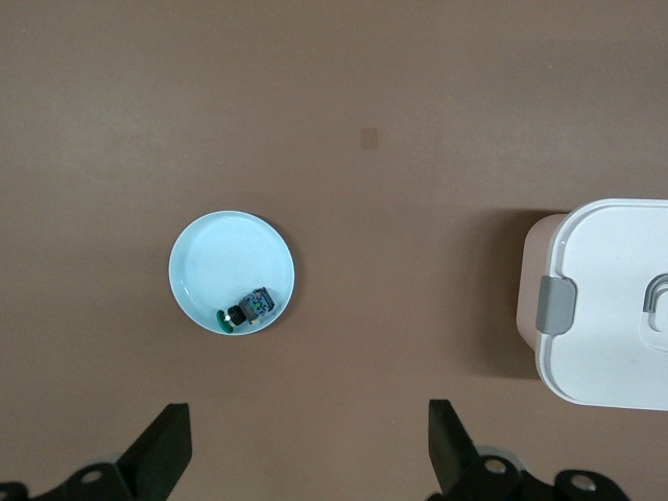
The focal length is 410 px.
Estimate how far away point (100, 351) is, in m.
0.637
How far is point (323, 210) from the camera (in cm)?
59.4
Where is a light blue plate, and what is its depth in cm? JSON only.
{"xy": [228, 255], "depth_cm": 60.6}
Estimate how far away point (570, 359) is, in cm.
45.9
